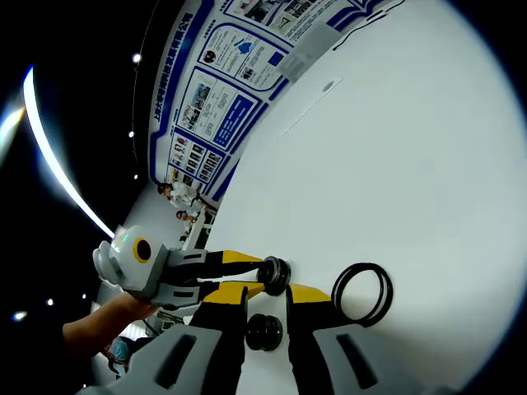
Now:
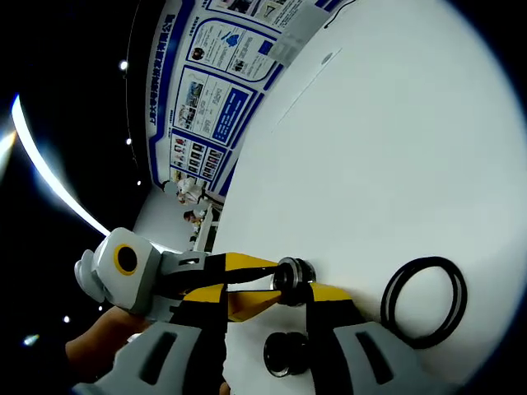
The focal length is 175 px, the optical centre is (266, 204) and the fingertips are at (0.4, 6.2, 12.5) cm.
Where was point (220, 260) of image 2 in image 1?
[218, 256]
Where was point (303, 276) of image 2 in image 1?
[280, 271]
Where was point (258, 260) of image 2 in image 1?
[247, 257]
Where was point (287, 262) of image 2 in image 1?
[270, 260]
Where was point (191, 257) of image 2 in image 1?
[194, 253]
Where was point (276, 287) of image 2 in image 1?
[259, 279]
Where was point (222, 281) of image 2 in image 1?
[219, 272]
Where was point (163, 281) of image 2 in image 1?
[169, 272]
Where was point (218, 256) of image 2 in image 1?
[217, 252]
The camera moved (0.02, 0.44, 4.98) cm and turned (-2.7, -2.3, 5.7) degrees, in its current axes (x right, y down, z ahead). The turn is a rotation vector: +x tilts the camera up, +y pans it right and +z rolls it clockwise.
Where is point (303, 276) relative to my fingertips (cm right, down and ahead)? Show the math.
In image 1: (280, 271)
Lens distortion: small
Without the rotation = (280, 271) rotated by (2.7, 2.3, -5.7) degrees = (293, 260)
Parallax in y = 260 - 276 = -16 px
Pixels from centre = 260 - 204 = 56 px
Depth = (focal length * move down - pixels from centre * move ahead) / parallax = (175 * 0.44 - 56 * 4.98) / (-16) = (77 - 278.88) / (-16) = -201.88 / (-16) = 12.6 cm
Right of the camera ≈ 2.8 cm
Down from the camera ≈ 5.7 cm
From the fingertips = (right, down, depth) - fingertips = (2.8, 5.7, 12.6) - (0.4, 6.2, 12.5) = (2.4, -0.5, 0.1) cm
Between the fingers? maybe
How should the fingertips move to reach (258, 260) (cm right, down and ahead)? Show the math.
In image 1: (247, 257)
Lens distortion: too large to triangulate
Depth by eye ≈ 14.9 cm
Right of the camera ≈ -0.8 cm
Down from the camera ≈ 5.0 cm
From the fingertips = (right, down, depth) - fingertips = (-0.8, 5.0, 14.9) - (0.4, 6.2, 12.5) = (-1.2, -1.2, 2.4) cm
Between the fingers? no
